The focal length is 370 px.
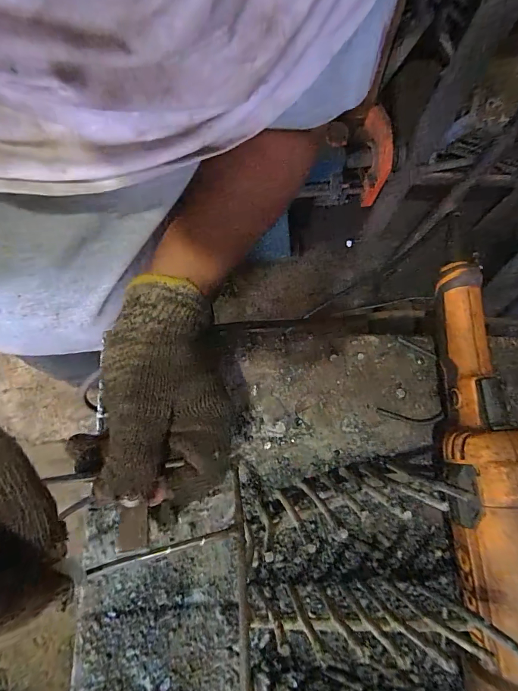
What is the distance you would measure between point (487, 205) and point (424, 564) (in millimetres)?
1158

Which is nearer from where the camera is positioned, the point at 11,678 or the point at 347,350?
the point at 347,350

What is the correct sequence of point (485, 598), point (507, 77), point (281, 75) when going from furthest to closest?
point (507, 77)
point (485, 598)
point (281, 75)

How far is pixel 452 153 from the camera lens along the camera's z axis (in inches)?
36.06

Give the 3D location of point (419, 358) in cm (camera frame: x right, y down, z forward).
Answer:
(14.0, 1.1, 32.7)

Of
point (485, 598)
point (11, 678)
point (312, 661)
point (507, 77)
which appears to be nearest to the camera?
point (485, 598)

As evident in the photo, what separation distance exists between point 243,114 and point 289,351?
0.182 m

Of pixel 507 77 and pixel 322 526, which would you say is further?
pixel 507 77

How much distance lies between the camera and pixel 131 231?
0.260 m

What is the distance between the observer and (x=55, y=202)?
0.222 m

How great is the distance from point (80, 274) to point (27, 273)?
3.1 cm

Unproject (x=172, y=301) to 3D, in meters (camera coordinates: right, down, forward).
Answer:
(-0.056, -0.028, 0.244)

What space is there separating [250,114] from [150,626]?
1.150 feet

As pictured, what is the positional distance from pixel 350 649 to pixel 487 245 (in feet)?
3.952

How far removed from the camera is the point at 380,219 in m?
1.196

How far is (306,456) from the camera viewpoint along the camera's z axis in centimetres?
31.0

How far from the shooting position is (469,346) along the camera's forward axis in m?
0.284

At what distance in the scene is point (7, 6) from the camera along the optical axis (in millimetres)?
137

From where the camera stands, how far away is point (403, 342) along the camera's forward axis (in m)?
0.325

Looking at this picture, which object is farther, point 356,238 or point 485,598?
point 356,238

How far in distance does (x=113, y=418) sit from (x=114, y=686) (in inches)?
8.34

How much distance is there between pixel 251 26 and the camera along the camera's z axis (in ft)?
0.546

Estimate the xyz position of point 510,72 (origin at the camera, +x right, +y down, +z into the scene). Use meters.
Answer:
(0.568, -0.617, 0.847)
